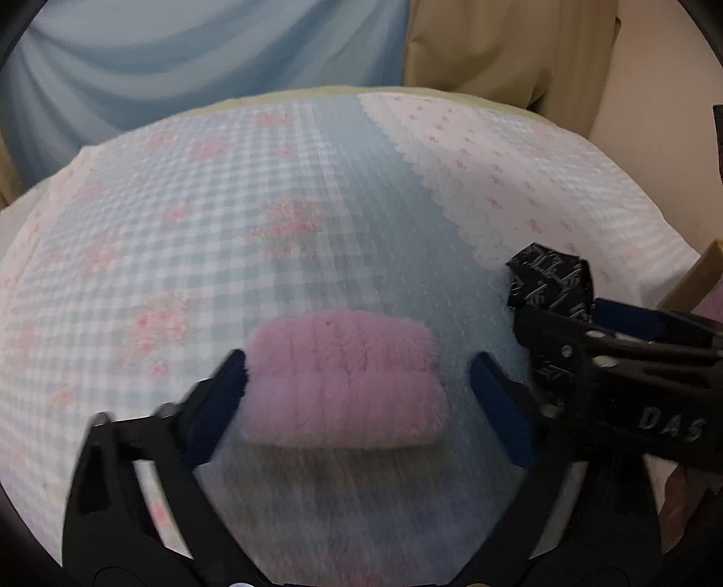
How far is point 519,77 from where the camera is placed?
420 millimetres

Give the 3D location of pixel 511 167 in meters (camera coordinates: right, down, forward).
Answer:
(0.157, -0.120, 0.243)

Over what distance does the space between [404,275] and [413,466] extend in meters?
0.089

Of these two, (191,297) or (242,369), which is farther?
(191,297)

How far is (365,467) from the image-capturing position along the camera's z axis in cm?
8.2

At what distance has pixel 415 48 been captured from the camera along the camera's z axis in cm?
40.7

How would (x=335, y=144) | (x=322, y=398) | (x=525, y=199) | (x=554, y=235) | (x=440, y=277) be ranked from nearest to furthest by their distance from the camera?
(x=322, y=398)
(x=440, y=277)
(x=554, y=235)
(x=525, y=199)
(x=335, y=144)

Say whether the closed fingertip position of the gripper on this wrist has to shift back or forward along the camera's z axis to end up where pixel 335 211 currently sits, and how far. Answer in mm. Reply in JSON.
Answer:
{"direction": "forward", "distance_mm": 37}

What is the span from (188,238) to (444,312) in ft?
0.497

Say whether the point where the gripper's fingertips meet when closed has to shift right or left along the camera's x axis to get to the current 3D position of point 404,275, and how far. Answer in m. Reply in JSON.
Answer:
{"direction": "right", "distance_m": 0.022}

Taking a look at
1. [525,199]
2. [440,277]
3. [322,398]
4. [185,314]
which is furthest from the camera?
[525,199]

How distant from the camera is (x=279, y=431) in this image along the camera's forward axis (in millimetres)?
83

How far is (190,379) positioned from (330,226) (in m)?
0.109

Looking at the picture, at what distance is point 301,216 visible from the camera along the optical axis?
0.531 ft

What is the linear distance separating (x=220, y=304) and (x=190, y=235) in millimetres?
62

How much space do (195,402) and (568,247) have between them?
238 millimetres

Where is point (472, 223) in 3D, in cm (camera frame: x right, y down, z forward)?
(7.4, -3.9, 17.1)

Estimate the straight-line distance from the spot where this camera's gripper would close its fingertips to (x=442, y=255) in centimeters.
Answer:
7.0

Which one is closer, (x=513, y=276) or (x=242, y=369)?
(x=242, y=369)

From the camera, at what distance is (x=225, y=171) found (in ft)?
0.648

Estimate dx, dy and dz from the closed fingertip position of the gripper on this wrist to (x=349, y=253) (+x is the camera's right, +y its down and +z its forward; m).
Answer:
(-0.006, -0.050, 0.014)

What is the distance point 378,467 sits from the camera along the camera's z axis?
82mm

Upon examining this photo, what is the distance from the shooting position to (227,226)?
0.504ft

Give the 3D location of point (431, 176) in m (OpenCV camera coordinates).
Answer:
(0.057, -0.085, 0.207)

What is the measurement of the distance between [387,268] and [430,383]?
6.4 centimetres

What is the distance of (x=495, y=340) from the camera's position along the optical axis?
0.383ft

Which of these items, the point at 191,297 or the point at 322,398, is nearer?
the point at 322,398
